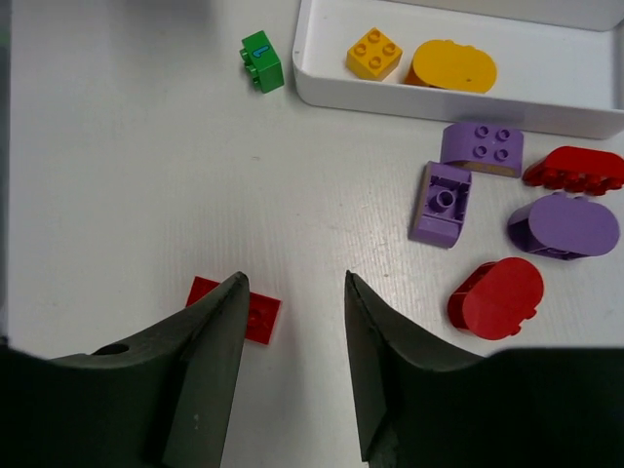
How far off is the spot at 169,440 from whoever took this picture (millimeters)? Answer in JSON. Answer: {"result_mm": 68}
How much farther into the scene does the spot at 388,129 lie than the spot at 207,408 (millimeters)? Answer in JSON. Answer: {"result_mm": 220}
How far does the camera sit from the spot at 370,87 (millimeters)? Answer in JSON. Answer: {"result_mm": 276}
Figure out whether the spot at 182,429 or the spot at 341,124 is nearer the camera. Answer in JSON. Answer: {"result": "spot at 182,429"}
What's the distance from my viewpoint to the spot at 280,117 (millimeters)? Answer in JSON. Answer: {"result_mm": 315}
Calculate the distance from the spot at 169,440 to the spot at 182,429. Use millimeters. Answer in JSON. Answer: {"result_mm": 7}
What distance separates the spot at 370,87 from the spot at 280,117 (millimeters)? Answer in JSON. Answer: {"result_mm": 79}
